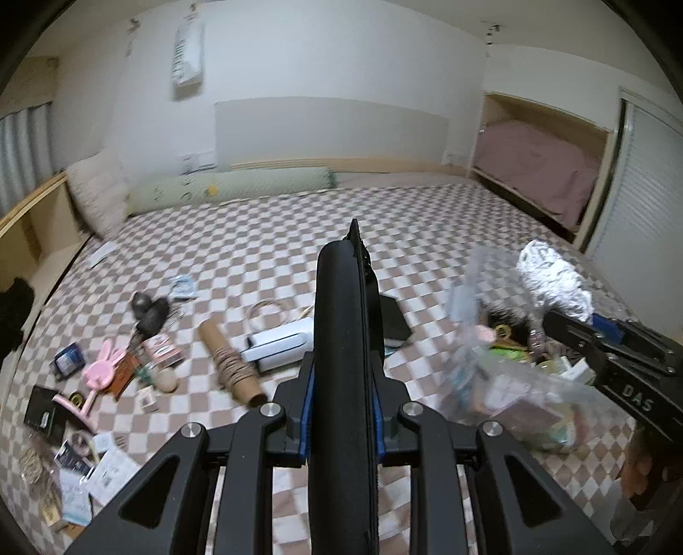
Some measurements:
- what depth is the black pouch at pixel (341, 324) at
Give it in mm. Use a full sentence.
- In this image, the depth of the black pouch at pixel (341, 324) is roughly 105mm.
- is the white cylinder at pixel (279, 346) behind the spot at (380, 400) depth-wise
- yes
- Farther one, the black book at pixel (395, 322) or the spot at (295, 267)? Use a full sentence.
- Of the black book at pixel (395, 322) and the spot at (295, 267), the more distant from the viewpoint is the spot at (295, 267).
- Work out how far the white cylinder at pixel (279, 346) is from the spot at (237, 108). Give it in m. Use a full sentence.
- Between the white cylinder at pixel (279, 346) and the spot at (237, 108), the distance is 0.984m.
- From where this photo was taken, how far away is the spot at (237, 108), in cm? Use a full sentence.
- The distance between the lens and the spot at (237, 108) is 81.6cm.
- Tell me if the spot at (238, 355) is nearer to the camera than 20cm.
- no
